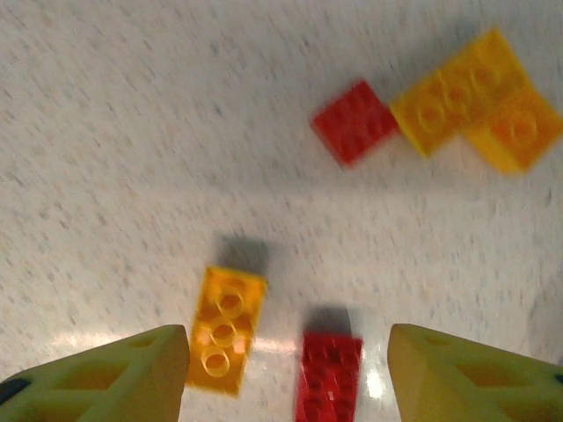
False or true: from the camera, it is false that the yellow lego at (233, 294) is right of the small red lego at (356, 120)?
true

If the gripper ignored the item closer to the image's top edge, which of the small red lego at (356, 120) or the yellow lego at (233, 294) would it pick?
the yellow lego

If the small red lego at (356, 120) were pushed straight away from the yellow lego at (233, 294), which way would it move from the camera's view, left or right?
right

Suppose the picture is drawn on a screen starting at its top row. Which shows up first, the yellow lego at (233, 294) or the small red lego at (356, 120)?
the small red lego

